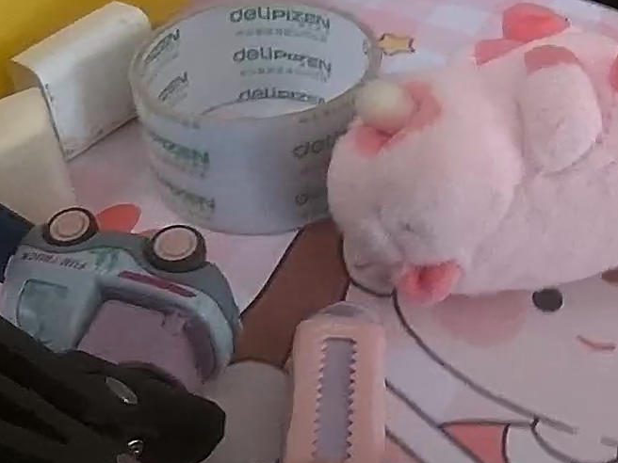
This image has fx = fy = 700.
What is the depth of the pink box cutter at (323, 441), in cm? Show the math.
Actual span ≈ 2.3 cm
Edge pixels: (284, 439), (385, 446)
Span in the image = √((385 − 284)² + (446 − 439)²) = 101 px
Depth = focal length × actual span ÷ span in the image = 700 × 2.3 ÷ 101 = 15.9 cm
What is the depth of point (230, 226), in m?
0.224
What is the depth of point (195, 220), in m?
0.228
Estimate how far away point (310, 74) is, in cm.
26.1
